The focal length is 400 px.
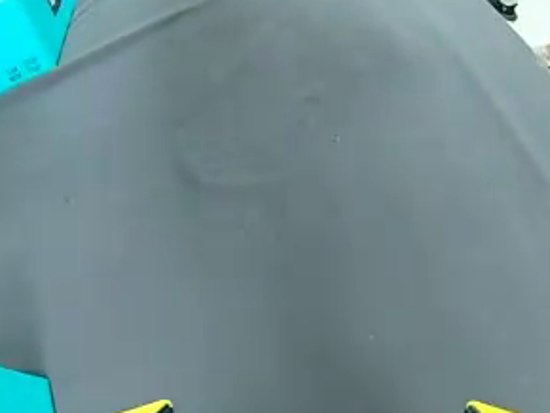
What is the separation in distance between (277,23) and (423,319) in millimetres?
397

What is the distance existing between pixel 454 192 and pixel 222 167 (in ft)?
0.715

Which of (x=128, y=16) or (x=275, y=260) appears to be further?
(x=128, y=16)

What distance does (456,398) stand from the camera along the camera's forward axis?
260mm

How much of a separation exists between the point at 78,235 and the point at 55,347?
10.5cm

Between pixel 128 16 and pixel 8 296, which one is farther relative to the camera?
pixel 128 16

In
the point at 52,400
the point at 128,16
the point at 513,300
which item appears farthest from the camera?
the point at 128,16

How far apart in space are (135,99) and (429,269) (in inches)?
13.97

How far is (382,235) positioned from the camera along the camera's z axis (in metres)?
0.331

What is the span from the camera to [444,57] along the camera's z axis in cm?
44.9

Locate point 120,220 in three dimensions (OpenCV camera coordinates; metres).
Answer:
(-0.142, 0.010, 0.350)

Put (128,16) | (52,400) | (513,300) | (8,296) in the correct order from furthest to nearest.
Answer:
(128,16) > (8,296) > (513,300) > (52,400)

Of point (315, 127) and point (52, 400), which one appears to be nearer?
point (52, 400)

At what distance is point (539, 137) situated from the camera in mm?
385

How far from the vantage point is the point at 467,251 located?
1.053ft

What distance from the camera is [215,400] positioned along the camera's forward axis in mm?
271

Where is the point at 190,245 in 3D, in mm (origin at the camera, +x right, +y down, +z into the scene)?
(-72, 32, 335)

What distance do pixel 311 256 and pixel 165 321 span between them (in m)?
0.130

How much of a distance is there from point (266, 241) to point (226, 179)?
74mm

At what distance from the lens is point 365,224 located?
0.337 meters

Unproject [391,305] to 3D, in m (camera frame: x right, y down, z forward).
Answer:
(0.092, 0.078, 0.301)

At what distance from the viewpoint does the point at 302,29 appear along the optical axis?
18.78 inches

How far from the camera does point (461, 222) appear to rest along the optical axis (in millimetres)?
335
